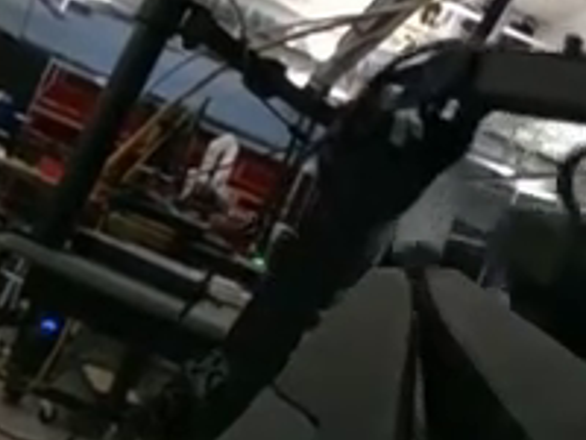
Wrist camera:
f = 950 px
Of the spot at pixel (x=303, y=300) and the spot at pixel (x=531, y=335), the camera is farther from the spot at pixel (x=303, y=300).
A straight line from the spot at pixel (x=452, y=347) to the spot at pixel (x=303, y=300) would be 61.7 cm long.
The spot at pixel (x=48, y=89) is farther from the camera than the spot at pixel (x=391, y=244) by 447.8 cm.
